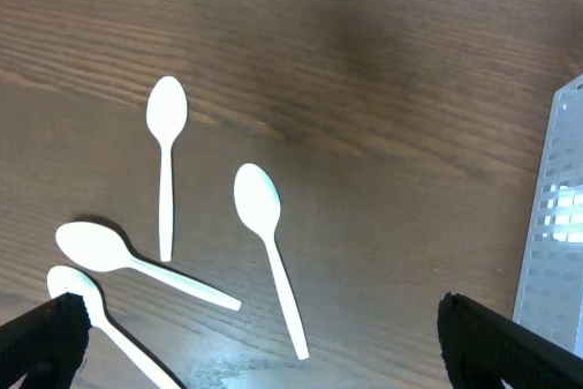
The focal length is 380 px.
### Estimate the left/right move needed to align the gripper with the white handle located at x=285, y=292. (Unit: cm) Use a full sentence.
I need to move sideways to line up with the white handle located at x=285, y=292, and the move is 2.3 cm right.

### Distance the end effector must still advance to come level with the white handle located at x=285, y=292, in cm? Use a full sentence.
Ignoring sideways offset, the white handle located at x=285, y=292 is ahead of the fingertips along the tool axis by 17.1 cm.

